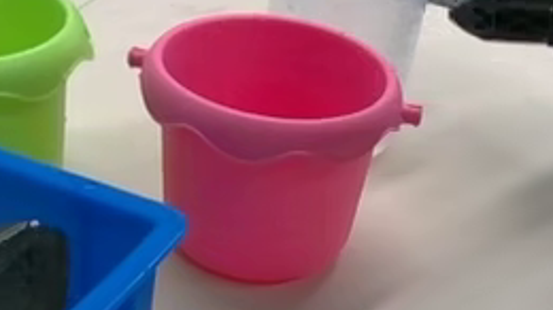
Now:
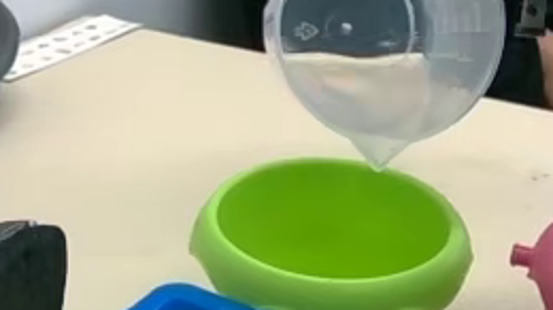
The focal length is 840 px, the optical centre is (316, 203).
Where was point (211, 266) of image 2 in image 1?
out of view
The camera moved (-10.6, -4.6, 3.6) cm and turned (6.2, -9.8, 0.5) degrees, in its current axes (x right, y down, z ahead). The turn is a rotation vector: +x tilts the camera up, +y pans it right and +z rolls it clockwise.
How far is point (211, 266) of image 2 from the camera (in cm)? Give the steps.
Match in image 1: out of view, so can't triangulate
Estimated depth: about 34.7 cm
